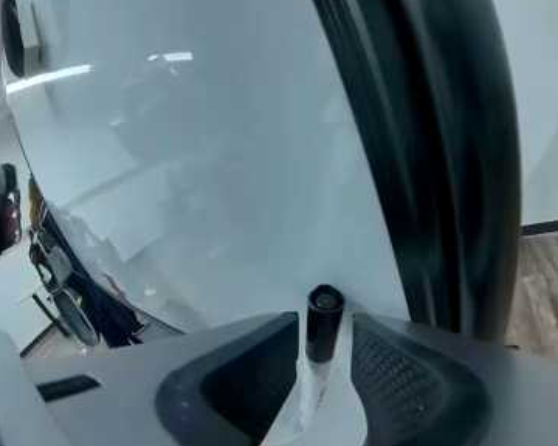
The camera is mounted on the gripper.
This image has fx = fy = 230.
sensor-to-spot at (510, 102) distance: 3.3 cm
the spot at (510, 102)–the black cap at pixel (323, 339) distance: 12.3 cm
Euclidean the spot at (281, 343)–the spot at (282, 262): 3.8 cm
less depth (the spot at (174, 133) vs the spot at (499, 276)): The spot at (499, 276)
